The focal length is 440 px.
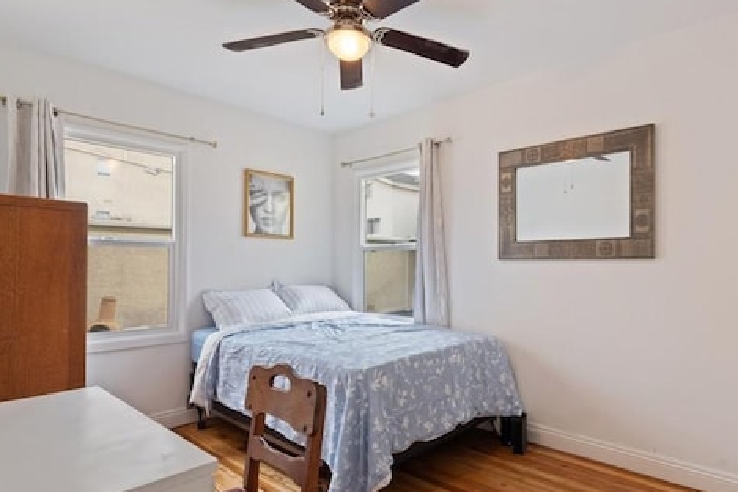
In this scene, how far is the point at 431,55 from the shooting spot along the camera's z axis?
2.13m

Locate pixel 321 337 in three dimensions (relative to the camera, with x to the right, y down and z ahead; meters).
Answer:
(-0.29, 0.60, 2.89)

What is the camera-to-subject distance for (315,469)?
131 centimetres

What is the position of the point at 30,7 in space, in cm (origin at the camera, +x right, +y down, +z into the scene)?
(-167, -119, 246)

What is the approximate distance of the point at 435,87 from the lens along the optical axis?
10.5ft

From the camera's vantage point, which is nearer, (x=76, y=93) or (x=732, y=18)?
(x=732, y=18)

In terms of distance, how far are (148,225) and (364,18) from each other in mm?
2264

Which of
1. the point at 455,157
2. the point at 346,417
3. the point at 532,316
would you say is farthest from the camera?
the point at 455,157

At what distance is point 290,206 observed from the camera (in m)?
4.13

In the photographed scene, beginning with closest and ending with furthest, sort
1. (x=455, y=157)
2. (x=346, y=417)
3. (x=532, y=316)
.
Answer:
(x=346, y=417) → (x=532, y=316) → (x=455, y=157)

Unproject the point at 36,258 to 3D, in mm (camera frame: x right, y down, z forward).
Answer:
(-1240, 53, 1811)

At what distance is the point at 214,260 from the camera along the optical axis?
365cm

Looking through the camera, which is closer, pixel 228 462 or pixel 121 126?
pixel 228 462

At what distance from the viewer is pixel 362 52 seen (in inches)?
81.7

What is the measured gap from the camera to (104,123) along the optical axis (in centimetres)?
315

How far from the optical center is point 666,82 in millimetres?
2335

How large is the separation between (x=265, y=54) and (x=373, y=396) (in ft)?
6.94

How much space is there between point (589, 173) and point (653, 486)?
1800mm

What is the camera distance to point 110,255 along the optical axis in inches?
128

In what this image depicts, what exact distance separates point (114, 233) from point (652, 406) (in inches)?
141

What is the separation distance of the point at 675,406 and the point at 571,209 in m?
1.26

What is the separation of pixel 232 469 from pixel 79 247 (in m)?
1.53
